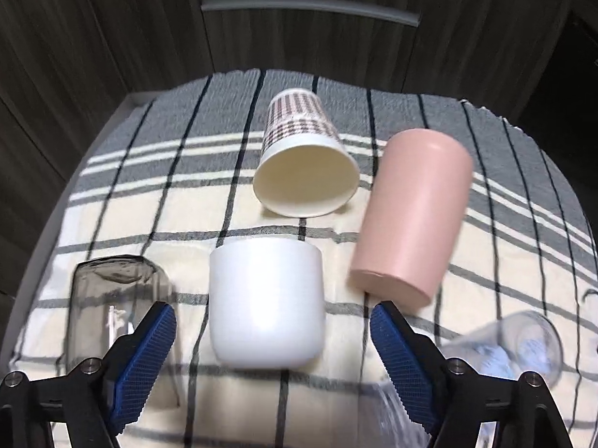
Q: A caption banner slides in from one edge of the photo. From which edge, top or bottom, must it come to cover the white cup at <267, 303> before the pink cup at <410, 223>?
A: Bottom.
Q: If the white cup at <267, 303> slid into the pink cup at <410, 223>, which way would the pink cup at <410, 223> get knocked from the camera's view, left or right?
A: Right.
Q: From the camera's view, the white cup at <267, 303> is on which side of the pink cup at <410, 223>: right or left?
A: Left.
Q: Suppose the gripper picks items starting from the bottom of the frame and working up. Which of the white cup at <267, 303> or the patterned paper cup at <303, 169> does it pick first?
A: The white cup.
